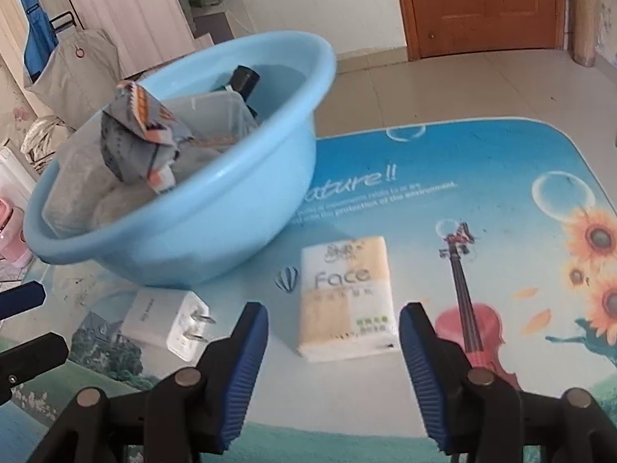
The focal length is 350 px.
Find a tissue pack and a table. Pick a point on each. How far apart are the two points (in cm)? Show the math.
Tissue pack: at (345, 298), depth ≈ 16.1 cm
Table: at (536, 189), depth ≈ 20.5 cm
Gap across the image ≈ 14.3 cm
Depth gap = 20.5 - 16.1 = 4.4 cm
Straight-line distance = sqrt(gap across the image^2 + depth gap^2) = sqrt(14.3^2 + 4.4^2) = 15.0 cm
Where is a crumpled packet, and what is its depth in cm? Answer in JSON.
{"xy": [140, 138], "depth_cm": 12.7}
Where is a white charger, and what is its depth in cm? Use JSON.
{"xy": [168, 325], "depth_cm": 16.8}
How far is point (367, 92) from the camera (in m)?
1.360
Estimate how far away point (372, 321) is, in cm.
14.9
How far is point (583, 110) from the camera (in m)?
1.020
